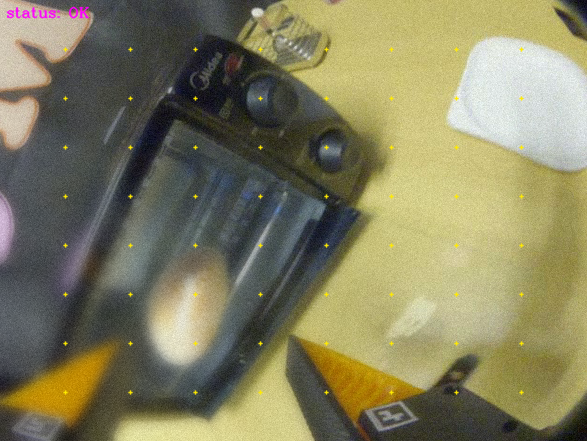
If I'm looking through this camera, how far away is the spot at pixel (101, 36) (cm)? Close to 43.3 cm.
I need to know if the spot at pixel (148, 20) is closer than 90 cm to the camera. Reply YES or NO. YES.
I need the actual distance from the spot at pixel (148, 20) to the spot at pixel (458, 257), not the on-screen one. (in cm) My estimate is 72.0 cm.
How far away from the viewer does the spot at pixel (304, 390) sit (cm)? Roughly 11.0 cm from the viewpoint.
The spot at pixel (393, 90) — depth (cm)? About 30.1 cm.
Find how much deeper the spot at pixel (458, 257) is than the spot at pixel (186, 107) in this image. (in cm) I'd say 6.1 cm.
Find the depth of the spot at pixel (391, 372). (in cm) It's roughly 20.2 cm from the lens.
